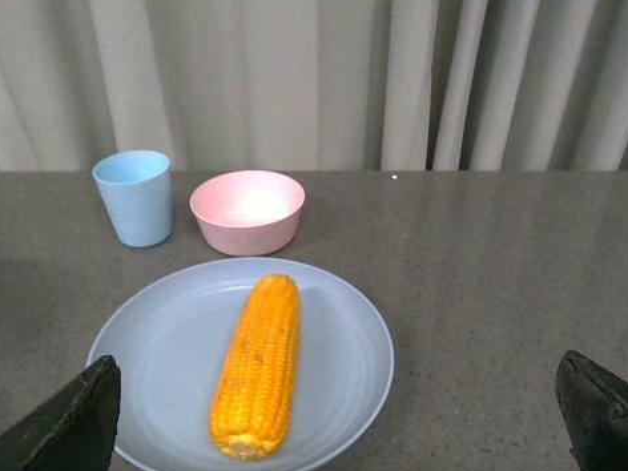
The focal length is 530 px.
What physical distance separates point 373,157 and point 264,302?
382mm

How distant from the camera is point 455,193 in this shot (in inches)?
26.52

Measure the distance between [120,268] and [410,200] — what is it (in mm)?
348

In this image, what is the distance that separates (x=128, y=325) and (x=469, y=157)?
509 mm

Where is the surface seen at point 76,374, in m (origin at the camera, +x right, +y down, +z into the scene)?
(-0.187, 0.110, 0.405)

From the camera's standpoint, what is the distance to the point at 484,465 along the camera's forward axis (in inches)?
13.58

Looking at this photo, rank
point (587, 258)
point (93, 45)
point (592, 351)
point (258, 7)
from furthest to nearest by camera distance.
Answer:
point (93, 45)
point (258, 7)
point (587, 258)
point (592, 351)

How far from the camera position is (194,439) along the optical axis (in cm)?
35.1

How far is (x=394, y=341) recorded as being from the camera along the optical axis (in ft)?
1.453

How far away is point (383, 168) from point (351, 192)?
0.079 metres

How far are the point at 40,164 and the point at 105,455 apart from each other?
73.0cm

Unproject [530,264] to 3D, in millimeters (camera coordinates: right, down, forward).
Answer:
(218, 29, 542)

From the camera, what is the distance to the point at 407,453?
1.154 ft

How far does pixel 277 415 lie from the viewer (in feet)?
1.090

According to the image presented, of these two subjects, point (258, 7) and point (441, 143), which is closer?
point (258, 7)

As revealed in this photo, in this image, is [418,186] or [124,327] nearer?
[124,327]

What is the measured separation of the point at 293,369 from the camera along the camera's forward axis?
374 millimetres

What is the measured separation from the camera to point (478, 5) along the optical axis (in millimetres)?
592

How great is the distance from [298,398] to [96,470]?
0.306 m

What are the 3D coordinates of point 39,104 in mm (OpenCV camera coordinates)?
(-353, -168, 667)

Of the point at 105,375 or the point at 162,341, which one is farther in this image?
the point at 162,341

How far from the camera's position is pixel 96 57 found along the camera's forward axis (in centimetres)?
65.3

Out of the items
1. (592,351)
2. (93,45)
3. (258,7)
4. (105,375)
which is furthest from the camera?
(93,45)
